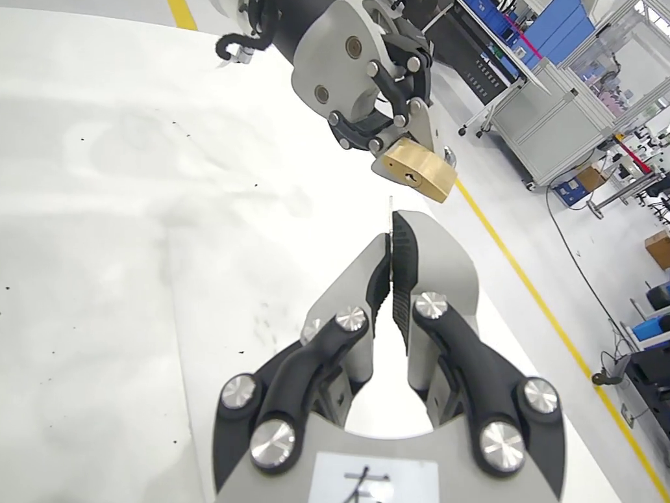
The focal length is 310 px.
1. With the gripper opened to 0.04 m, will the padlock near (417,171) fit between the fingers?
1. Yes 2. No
1
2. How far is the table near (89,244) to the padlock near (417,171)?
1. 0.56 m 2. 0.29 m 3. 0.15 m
2
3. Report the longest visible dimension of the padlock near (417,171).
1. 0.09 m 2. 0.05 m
2
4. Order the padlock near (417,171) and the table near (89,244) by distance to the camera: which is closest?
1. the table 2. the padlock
2
